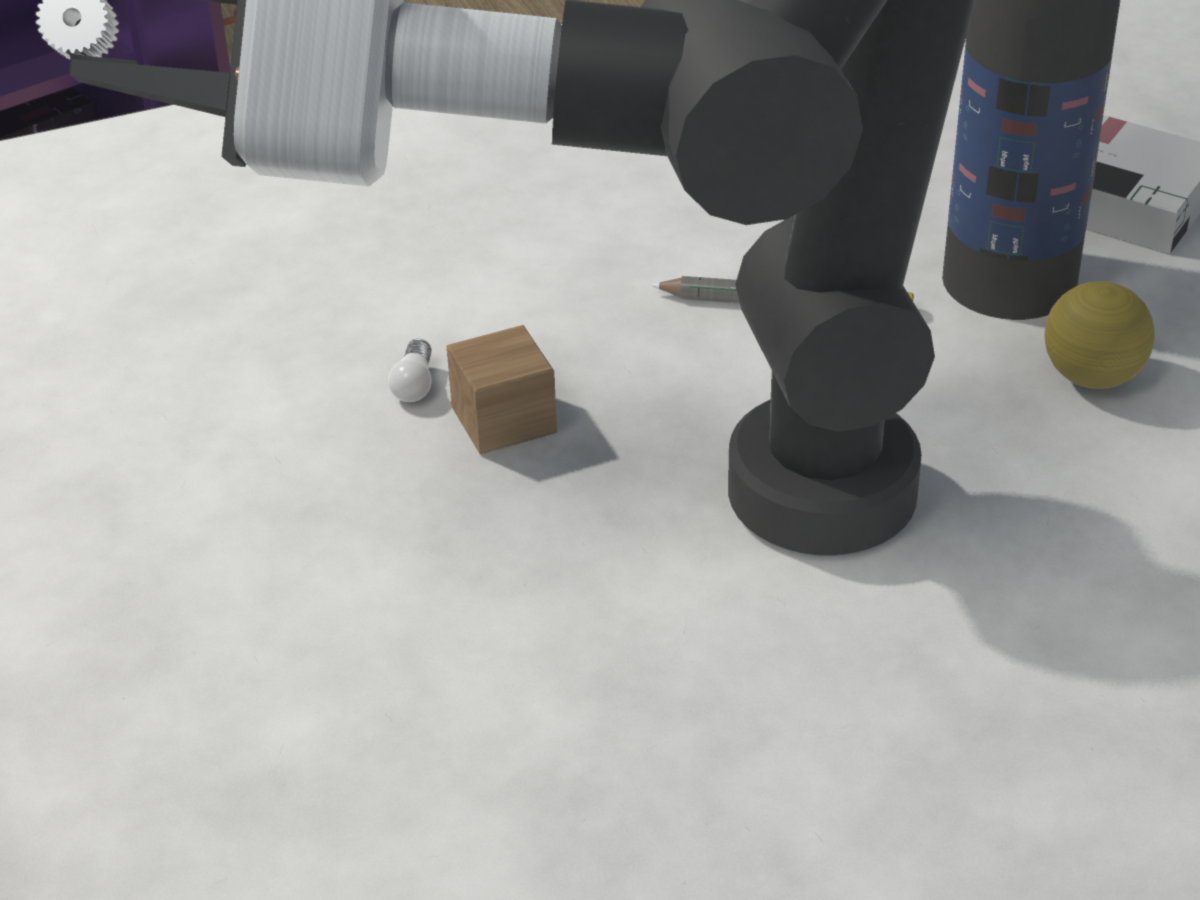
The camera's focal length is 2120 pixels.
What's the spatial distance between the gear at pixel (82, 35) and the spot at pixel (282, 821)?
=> 34 cm.
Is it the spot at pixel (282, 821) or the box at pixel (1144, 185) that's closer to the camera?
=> The spot at pixel (282, 821).
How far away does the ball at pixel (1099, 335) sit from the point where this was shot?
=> 109 cm.
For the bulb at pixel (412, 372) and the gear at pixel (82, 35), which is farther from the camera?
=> The bulb.
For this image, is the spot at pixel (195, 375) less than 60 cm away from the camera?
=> No.
